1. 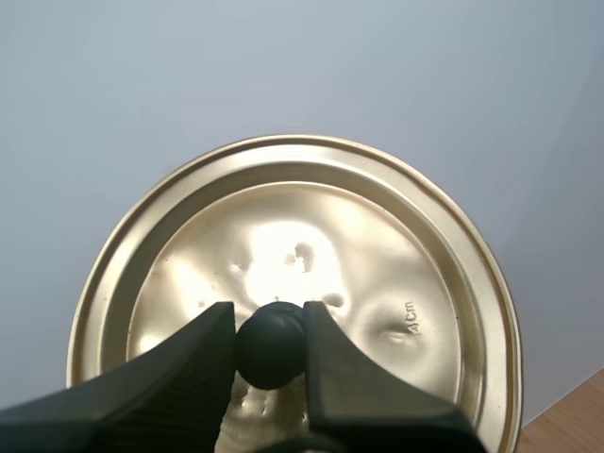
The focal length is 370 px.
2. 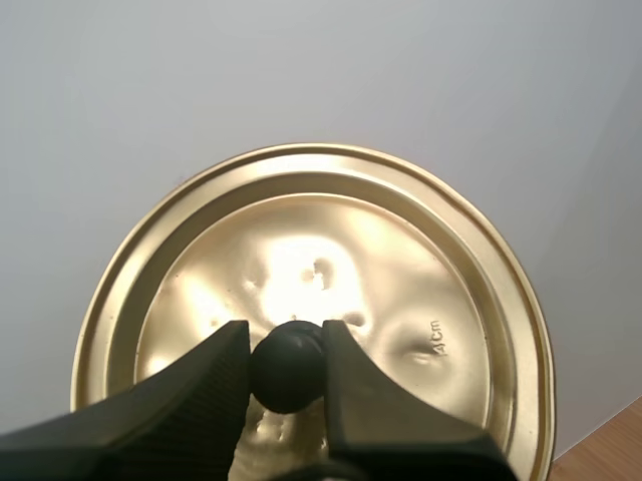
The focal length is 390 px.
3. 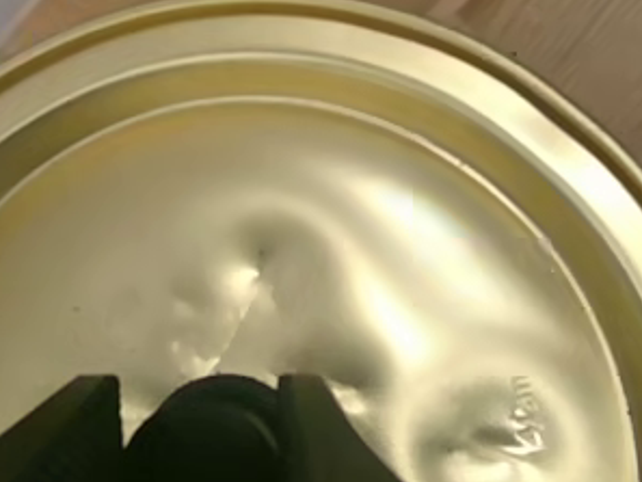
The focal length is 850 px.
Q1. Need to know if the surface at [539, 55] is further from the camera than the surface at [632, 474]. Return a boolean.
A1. true

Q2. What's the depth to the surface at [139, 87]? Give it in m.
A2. 0.145 metres

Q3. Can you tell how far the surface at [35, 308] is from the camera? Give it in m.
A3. 0.147 metres

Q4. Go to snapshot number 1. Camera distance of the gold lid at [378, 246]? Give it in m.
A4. 0.143 metres

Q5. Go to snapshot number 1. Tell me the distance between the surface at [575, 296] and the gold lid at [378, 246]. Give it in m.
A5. 0.489 metres

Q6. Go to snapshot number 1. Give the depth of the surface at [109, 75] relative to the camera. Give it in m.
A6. 0.383 metres

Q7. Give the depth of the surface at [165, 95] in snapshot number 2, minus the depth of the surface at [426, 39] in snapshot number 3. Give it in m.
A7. 0.251 metres

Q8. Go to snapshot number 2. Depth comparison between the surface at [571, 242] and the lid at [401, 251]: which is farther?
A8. the surface at [571, 242]

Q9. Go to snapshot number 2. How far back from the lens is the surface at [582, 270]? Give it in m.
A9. 0.458 metres

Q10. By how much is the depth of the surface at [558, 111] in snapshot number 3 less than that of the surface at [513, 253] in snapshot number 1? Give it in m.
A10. 0.319 metres

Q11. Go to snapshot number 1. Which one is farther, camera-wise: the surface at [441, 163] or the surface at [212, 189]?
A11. the surface at [441, 163]

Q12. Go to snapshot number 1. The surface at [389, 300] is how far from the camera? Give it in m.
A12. 0.138 metres

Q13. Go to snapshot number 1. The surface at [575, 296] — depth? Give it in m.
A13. 0.489 metres

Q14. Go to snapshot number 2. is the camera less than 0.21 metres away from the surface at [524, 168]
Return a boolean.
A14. false

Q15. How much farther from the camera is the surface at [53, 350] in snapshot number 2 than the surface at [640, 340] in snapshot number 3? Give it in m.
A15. 0.285 metres

